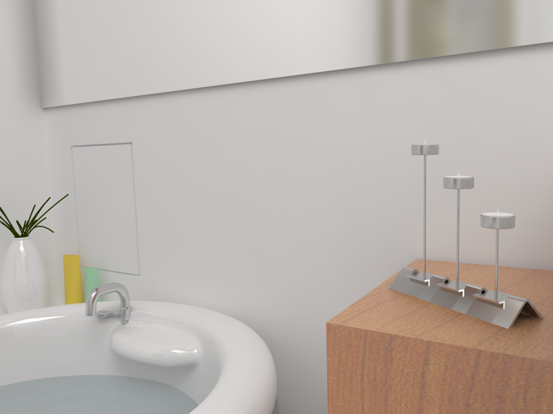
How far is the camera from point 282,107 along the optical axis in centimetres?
94

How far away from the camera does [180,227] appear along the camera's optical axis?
3.65 ft

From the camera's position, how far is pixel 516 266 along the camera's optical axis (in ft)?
2.45

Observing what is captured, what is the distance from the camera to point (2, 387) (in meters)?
0.98

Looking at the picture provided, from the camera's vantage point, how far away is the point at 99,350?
41.3 inches

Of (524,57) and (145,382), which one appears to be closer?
(524,57)

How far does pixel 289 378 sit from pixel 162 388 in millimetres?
260

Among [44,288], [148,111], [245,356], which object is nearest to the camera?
[245,356]

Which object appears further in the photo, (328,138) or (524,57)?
(328,138)

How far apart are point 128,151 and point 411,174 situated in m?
0.70

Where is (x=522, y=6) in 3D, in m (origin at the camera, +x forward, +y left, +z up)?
(0.70, -0.36, 0.29)

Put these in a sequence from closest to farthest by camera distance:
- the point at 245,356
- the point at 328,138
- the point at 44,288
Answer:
the point at 245,356
the point at 328,138
the point at 44,288

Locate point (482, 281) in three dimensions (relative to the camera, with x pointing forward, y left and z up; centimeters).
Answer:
(67, -29, -10)

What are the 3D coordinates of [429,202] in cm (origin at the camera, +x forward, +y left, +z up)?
(81, -26, 1)

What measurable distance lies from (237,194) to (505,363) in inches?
26.5

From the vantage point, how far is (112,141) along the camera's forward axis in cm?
120

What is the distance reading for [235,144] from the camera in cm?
100

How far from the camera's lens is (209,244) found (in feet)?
3.51

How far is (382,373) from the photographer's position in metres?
0.49

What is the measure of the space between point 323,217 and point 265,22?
0.39 m

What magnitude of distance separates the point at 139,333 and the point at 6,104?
0.72 meters

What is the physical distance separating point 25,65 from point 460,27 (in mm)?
1106

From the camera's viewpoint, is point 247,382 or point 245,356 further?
point 245,356
